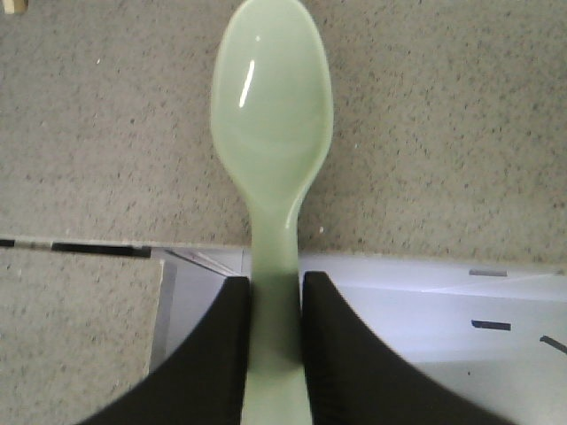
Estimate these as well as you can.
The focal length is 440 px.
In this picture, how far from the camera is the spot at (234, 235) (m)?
That's 0.340 m.
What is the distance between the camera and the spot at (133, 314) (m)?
Estimated at 0.322 m.
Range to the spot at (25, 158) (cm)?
The camera is 36.6 cm from the spot at (25, 158).
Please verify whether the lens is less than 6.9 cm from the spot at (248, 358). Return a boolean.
False
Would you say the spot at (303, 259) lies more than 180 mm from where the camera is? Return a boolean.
True
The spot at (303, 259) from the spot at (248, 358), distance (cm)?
23.8 cm or so.
